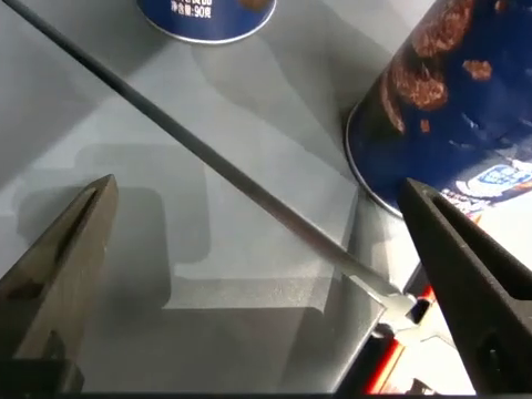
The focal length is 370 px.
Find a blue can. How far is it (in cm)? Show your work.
Position in the image: (201, 21)
Edges: (151, 22), (265, 22)
Apparent span = 265 − 151 = 114 px
Real span ≈ 5.1 cm
Depth = focal length × real span ÷ apparent span = 370 × 5.1 ÷ 114 = 16.6 cm
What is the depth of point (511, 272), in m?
0.090
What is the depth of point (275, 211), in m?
0.141
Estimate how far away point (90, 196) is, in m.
0.112
